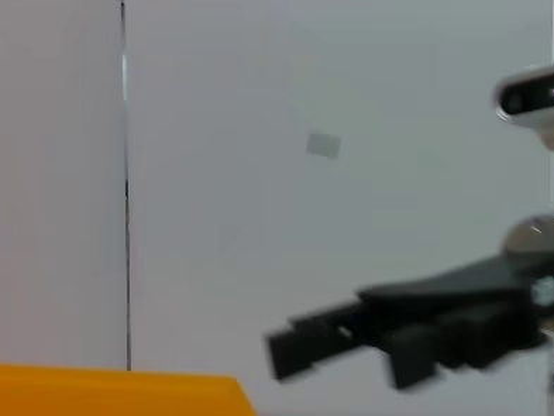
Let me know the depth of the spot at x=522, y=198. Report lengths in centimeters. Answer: 75.1
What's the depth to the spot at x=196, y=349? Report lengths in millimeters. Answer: 843
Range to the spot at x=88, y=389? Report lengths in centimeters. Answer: 53.9
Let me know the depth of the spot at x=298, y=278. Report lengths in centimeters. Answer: 81.1
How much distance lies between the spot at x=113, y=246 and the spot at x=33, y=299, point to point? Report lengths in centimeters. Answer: 13.7
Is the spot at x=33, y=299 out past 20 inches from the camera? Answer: Yes.
